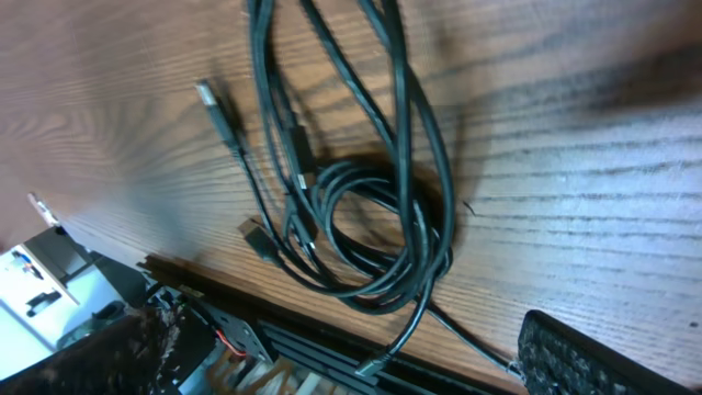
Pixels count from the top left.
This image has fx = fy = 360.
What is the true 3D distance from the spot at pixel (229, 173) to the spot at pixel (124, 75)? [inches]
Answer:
approx. 4.1 in
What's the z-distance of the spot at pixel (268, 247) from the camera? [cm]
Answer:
approx. 25.3 cm
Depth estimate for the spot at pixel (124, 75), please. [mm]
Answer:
approx. 249 mm
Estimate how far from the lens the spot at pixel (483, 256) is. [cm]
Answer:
approx. 16.7 cm
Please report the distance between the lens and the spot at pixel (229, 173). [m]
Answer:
approx. 0.247 m
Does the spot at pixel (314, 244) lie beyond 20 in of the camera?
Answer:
no
